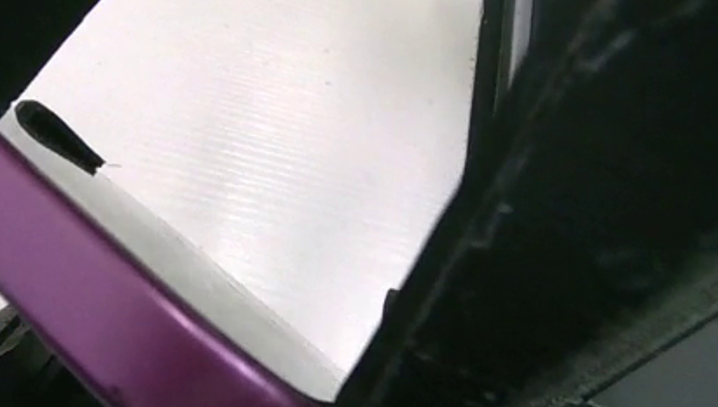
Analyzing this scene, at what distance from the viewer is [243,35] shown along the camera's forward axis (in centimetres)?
40.4

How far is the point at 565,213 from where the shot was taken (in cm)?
4.5

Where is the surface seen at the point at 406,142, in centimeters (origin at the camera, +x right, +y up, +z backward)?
(2.2, 3.1, -40.2)

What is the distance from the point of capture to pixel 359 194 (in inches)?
14.96

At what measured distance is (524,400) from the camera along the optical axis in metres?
0.053

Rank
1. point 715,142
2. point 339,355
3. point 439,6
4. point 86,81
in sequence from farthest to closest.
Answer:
point 439,6, point 86,81, point 339,355, point 715,142

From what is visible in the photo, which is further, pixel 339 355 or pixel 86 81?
pixel 86 81

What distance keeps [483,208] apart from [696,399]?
1.233 ft

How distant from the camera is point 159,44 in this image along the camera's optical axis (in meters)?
0.386

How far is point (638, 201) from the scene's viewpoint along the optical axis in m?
0.043

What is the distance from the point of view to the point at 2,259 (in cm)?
5.7

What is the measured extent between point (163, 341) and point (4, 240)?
0.050 ft

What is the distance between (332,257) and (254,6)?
5.95 inches

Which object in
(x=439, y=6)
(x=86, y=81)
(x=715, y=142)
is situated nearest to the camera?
(x=715, y=142)

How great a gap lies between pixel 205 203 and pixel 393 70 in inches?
5.28

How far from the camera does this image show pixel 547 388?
0.170 feet

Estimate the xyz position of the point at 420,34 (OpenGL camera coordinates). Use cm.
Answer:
(3.2, 9.5, -43.8)

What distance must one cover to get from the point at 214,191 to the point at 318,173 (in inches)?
2.12

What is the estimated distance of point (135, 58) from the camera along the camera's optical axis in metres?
0.378

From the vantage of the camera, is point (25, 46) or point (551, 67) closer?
point (551, 67)

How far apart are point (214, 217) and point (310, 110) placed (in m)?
0.081

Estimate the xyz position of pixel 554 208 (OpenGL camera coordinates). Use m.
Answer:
(0.011, 0.000, -0.045)
